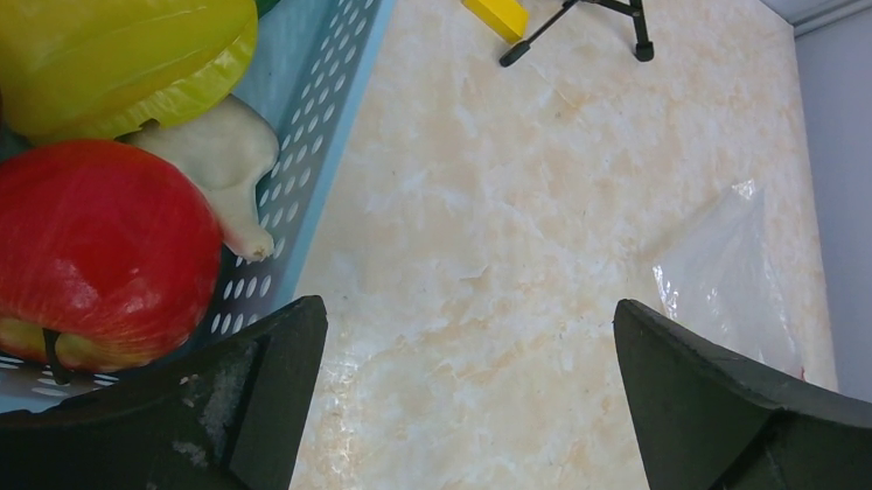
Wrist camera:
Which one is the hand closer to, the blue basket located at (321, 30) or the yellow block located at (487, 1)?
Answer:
The blue basket.
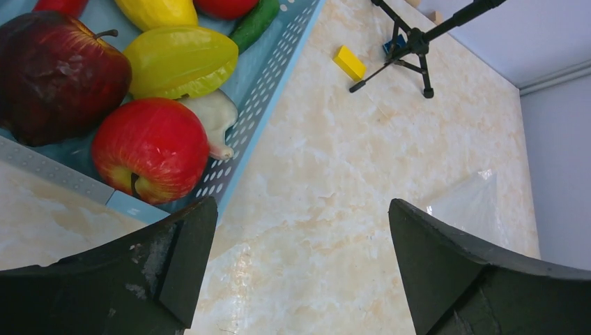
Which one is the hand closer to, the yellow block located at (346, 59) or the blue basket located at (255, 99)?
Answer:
The blue basket.
